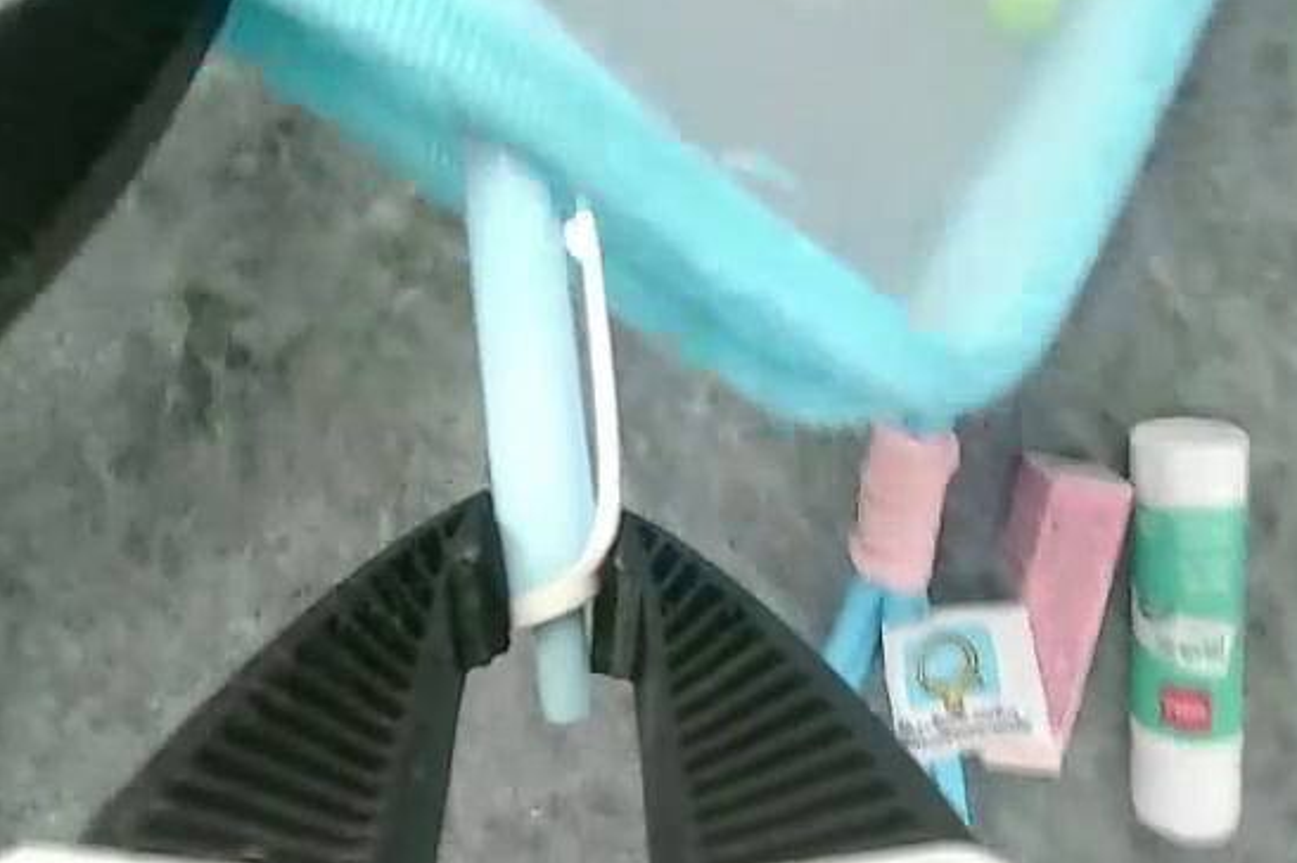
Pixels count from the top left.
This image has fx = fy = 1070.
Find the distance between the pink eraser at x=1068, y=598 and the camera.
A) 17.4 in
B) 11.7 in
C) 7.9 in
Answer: C
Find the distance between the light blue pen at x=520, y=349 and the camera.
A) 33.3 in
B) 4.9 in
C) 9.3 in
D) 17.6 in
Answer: B
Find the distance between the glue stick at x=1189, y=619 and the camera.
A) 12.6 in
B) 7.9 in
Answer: B
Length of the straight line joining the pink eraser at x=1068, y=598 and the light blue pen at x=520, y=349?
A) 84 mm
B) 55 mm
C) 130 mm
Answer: C
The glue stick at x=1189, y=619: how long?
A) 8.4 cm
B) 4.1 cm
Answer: A
